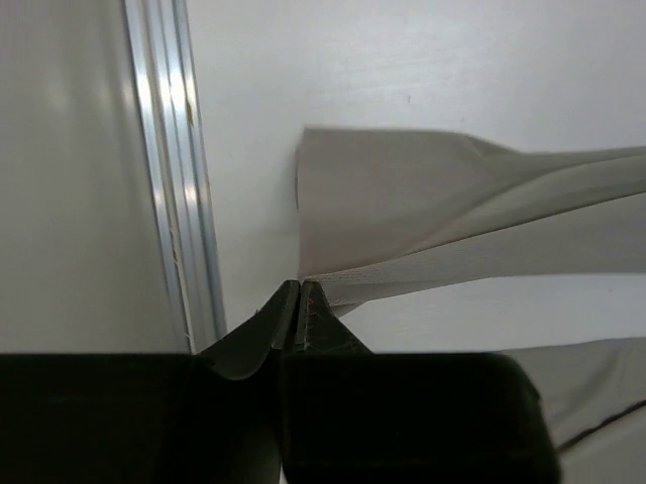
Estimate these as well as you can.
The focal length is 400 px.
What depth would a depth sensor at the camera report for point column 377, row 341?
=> 32.1 cm
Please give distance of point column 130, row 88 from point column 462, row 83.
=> 23.8 cm
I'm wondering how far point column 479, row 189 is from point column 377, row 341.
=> 14.2 cm
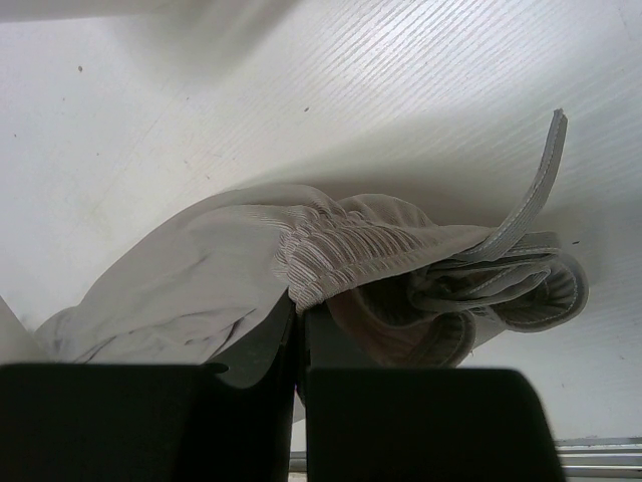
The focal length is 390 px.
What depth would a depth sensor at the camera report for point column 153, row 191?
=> 40.8 cm
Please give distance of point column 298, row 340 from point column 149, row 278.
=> 40.9 cm
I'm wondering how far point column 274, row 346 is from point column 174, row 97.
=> 31.7 cm
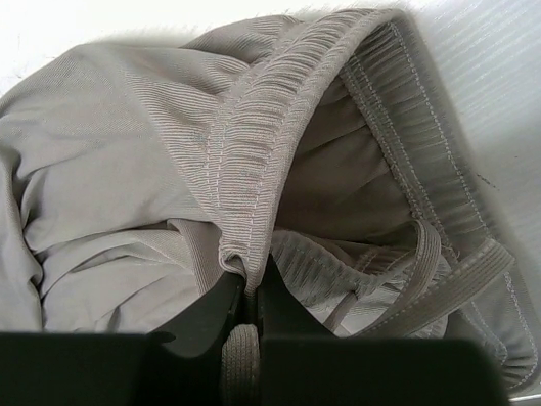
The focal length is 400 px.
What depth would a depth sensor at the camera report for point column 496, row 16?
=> 15.8 cm
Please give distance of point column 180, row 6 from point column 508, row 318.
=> 23.4 cm
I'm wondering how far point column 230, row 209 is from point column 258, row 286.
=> 3.7 cm
